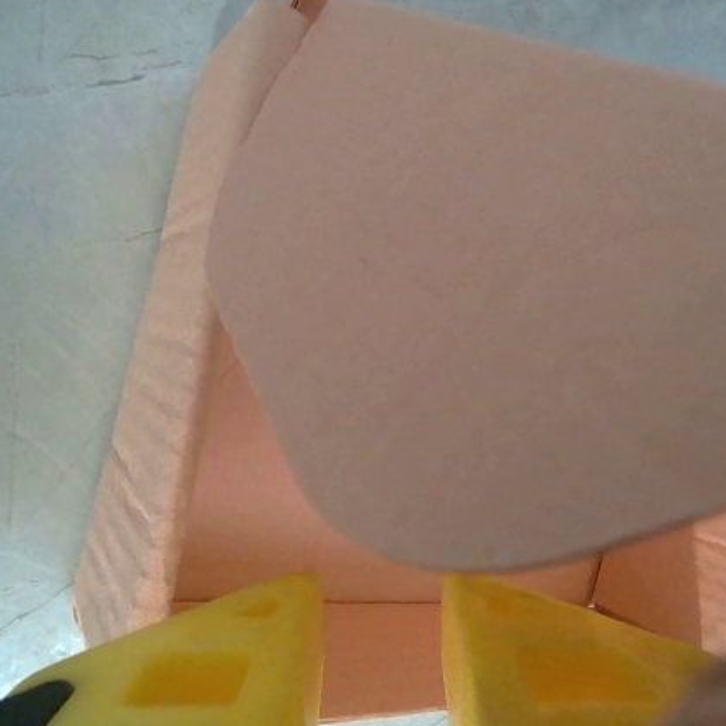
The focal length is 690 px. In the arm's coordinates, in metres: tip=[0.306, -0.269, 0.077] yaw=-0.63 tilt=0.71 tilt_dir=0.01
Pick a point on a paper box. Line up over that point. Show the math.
Paper box: at (536, 210)
Spot straight below the gripper: (226, 515)
Gap right in the picture ≈ -0.001 m
Gap up in the picture ≈ 0.050 m
Picture right, in the arm's axes = (cos(yaw), sin(yaw)) = (cos(-0.63), sin(-0.63)) = (0.808, -0.589)
Picture up, in the arm's axes = (-sin(yaw), cos(yaw)) = (0.589, 0.808)
Move = gap right · picture right + gap up · picture up = -0.001 · (0.808, -0.589) + 0.050 · (0.589, 0.808) = (0.029, 0.041) m
Target = tip + move = (0.306, -0.269) + (0.029, 0.041) = (0.335, -0.228) m
Distance to move = √(0.029² + 0.041²) = 0.050 m
Lined up before moving (within 0.02 m)? 0.050 ≥ 0.02, so no
